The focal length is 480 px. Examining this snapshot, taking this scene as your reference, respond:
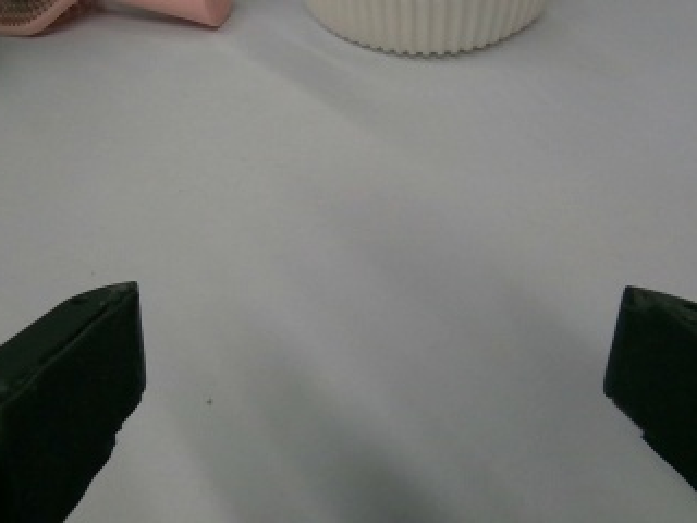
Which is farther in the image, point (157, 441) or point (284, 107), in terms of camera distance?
point (284, 107)

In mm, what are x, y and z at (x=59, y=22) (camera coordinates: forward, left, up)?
(322, 204, 169)

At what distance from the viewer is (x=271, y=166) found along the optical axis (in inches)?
8.55

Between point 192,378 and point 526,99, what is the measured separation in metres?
0.191

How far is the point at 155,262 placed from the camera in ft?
0.633

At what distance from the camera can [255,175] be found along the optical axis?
0.707 feet

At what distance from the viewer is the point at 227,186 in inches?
8.41

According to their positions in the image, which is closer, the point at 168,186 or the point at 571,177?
the point at 571,177

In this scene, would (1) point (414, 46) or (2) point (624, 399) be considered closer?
(2) point (624, 399)

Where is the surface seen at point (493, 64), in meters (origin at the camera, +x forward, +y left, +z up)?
(0.243, -0.073, 0.100)

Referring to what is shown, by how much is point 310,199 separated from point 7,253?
0.455ft

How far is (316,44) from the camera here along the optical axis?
0.270m

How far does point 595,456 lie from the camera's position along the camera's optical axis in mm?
137

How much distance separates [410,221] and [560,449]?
0.095 meters

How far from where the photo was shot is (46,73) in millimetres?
287

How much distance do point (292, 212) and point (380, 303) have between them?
0.190ft

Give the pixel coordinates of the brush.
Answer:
(181, 9)

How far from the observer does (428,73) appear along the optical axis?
244 mm
